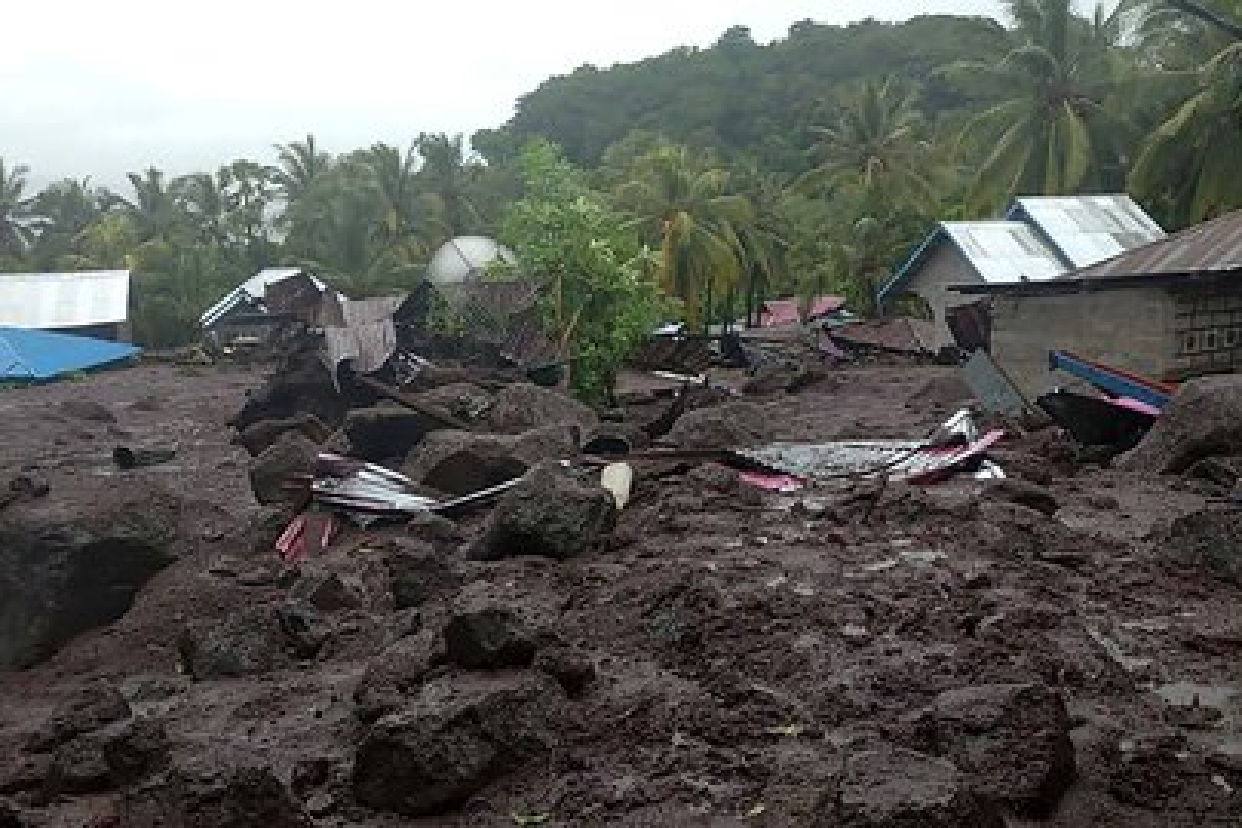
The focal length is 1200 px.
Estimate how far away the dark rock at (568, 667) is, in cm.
603.5
